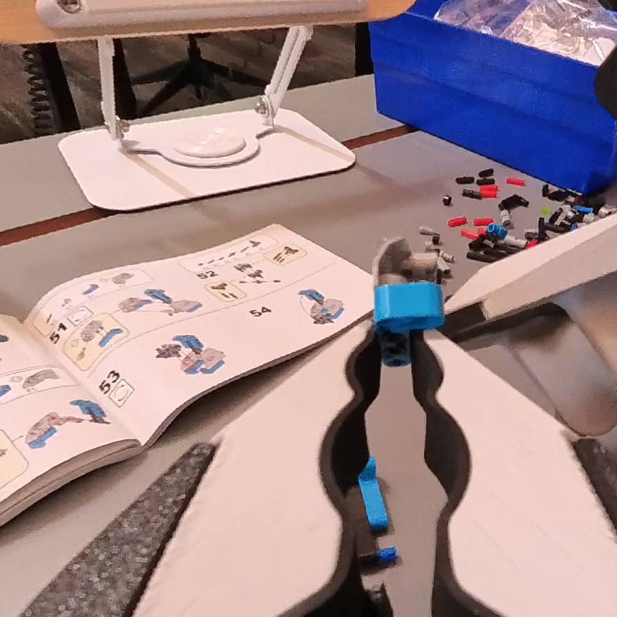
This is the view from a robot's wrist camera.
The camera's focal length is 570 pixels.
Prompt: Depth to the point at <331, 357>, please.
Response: approximately 117mm

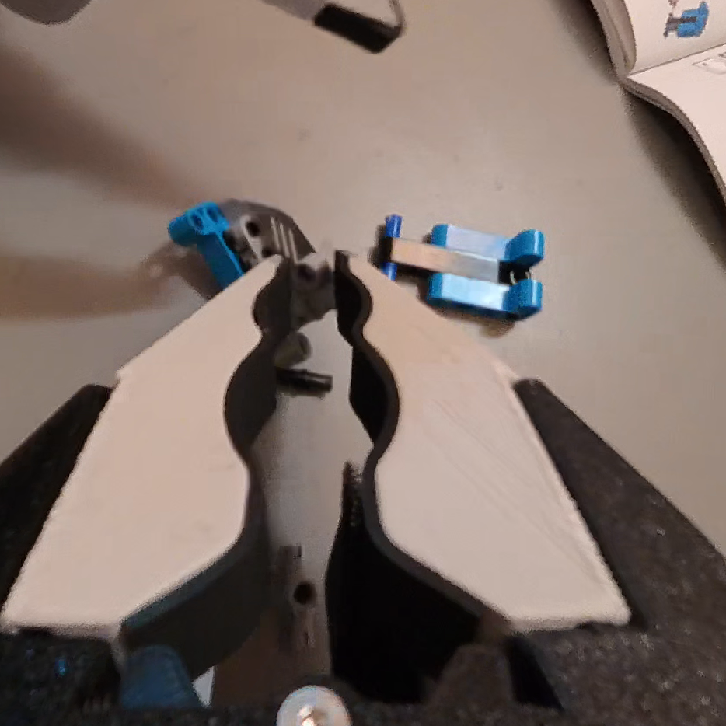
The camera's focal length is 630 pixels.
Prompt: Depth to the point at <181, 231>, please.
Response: approximately 155mm

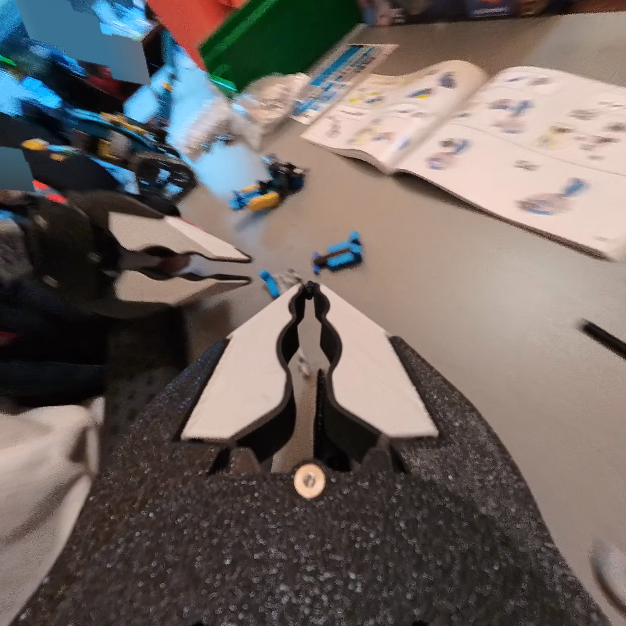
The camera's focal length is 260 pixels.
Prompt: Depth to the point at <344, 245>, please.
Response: approximately 237mm

